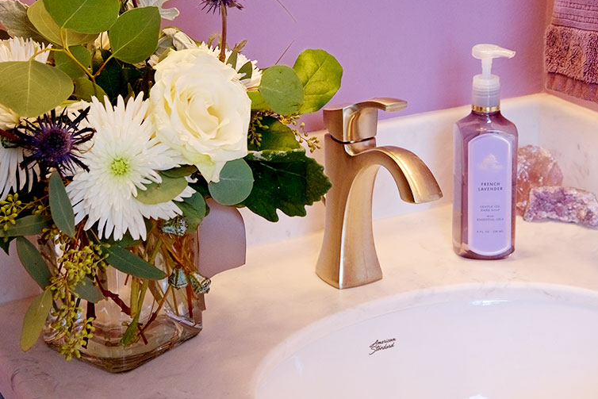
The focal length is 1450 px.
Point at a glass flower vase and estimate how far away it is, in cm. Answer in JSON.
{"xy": [120, 318], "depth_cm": 115.3}
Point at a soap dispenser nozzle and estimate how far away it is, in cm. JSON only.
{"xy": [486, 78], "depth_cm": 130.5}
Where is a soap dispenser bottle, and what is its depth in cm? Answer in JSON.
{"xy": [484, 168], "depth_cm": 132.1}
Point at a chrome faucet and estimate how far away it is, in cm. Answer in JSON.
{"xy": [357, 189], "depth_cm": 127.5}
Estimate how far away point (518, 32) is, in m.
1.48
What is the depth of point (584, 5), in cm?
130.5
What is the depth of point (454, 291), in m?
1.30
